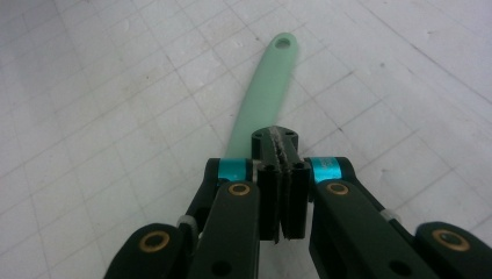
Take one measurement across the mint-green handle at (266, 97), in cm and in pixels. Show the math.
Real size ≈ 1.7 cm
Edge pixels: (247, 90), (281, 103)
Size in pixels = √((281 − 247)² + (103 − 90)²) = 36 px
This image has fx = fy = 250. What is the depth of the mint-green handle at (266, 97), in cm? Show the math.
Distance = focal length × real size / size in pixels = 250 × 1.7 / 36 = 11.8 cm
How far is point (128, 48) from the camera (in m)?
0.15
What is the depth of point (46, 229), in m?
0.12
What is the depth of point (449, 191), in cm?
9.7
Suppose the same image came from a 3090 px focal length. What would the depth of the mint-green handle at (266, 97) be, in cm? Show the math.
Distance = focal length × real size / size in pixels = 3090 × 1.7 / 36 = 145.9 cm
